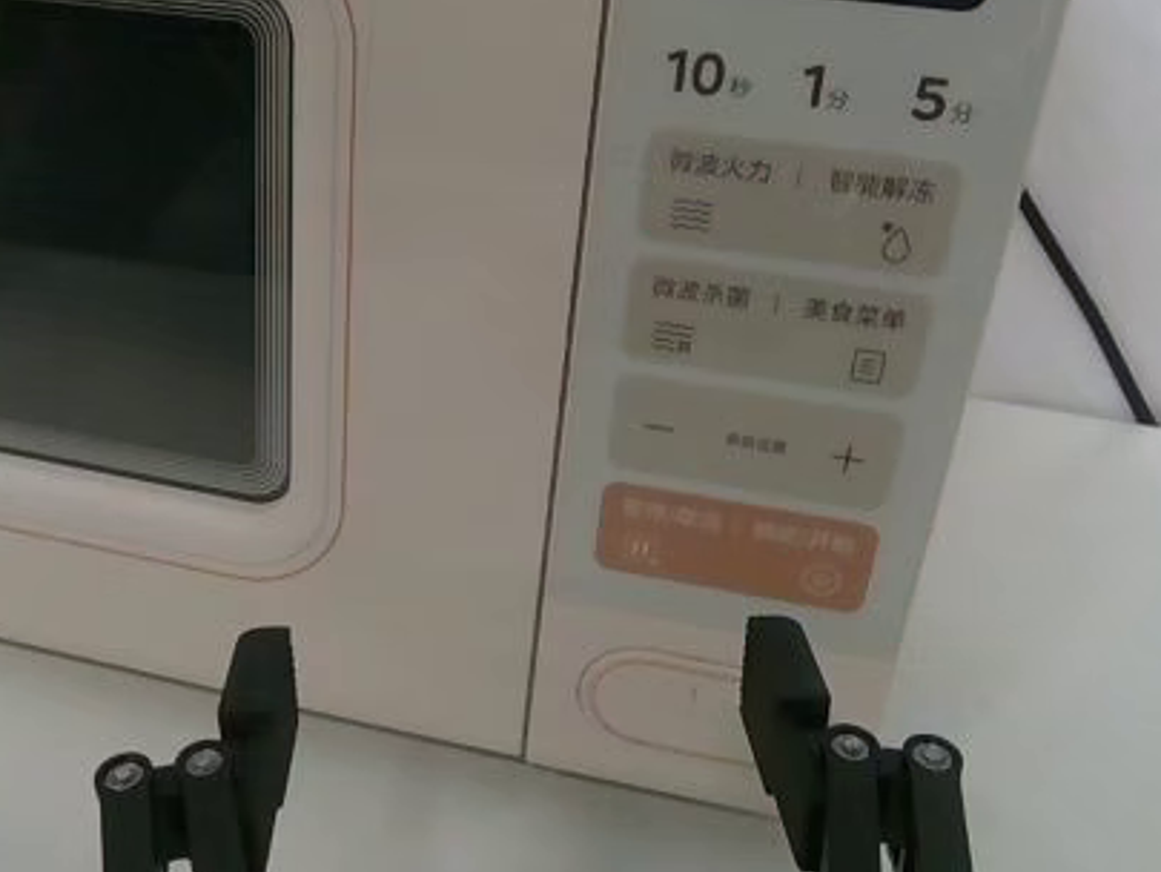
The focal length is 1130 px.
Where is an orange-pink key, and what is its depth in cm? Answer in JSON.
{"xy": [741, 555], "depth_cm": 24.6}
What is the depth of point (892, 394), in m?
0.23
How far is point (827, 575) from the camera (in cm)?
24.3
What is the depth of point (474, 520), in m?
0.26
